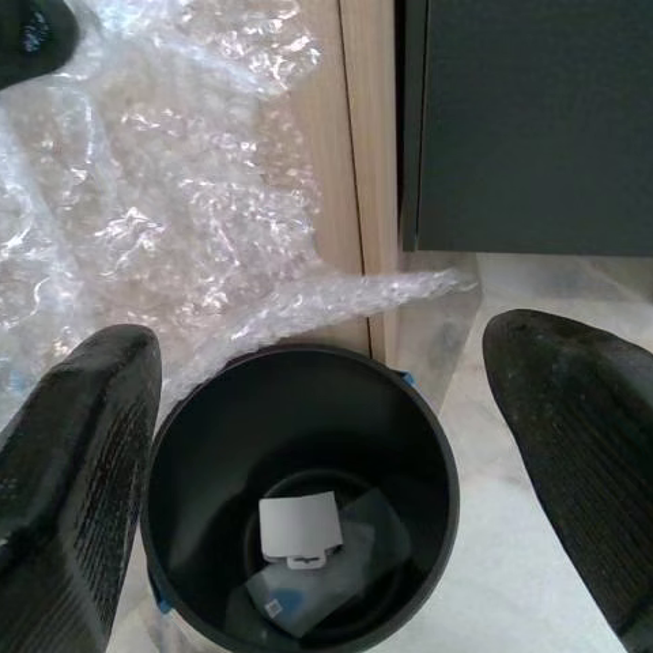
Which of the bin at (437, 468) and the white paper scrap at (299, 528) is the camera farther from?

The white paper scrap

Check whether the width of the white paper scrap at (299, 528) is under 210 millimeters.

Yep

